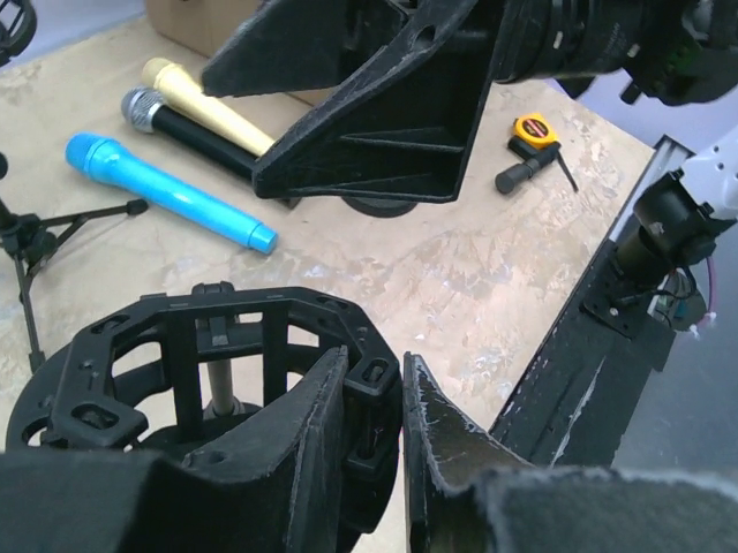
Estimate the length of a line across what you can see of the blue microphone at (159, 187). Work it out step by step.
Real span ≈ 23.8 cm
Edge pixels: (68, 142), (274, 245)
Span in pixels = √((274 - 68)² + (245 - 142)²) = 230 px
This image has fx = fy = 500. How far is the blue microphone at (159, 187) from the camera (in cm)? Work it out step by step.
Depth = focal length × real span / span in pixels = 500 × 23.8 / 230 = 51.7 cm
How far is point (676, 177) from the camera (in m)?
0.49
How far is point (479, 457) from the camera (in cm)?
7.5
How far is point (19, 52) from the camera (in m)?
0.35
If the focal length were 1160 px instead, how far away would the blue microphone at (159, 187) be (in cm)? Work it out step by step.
Depth = focal length × real span / span in pixels = 1160 × 23.8 / 230 = 120.0 cm
